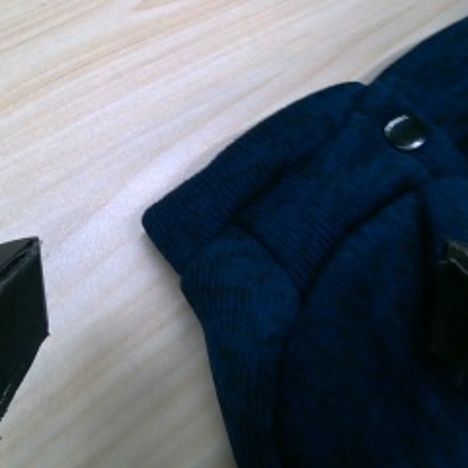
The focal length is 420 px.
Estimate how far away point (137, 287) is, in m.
0.13
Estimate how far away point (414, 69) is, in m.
0.15
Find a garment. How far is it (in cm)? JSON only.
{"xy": [330, 254], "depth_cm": 10.9}
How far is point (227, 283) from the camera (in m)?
0.11
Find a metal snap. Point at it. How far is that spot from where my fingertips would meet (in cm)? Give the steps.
Where the fingertips would meet: at (235, 262), depth ≈ 11.4 cm
Metal snap: at (406, 129), depth ≈ 12.9 cm
Ahead = object depth - fingertip depth = 12.9 - 11.4 = 1.5 cm
Right of the fingertips ≈ 5.4 cm
Down from the fingertips ≈ -3.9 cm
Distance = sqrt(ahead^2 + right^2 + down^2) = sqrt(1.5^2 + 5.4^2 + (-3.9)^2) = 6.8 cm
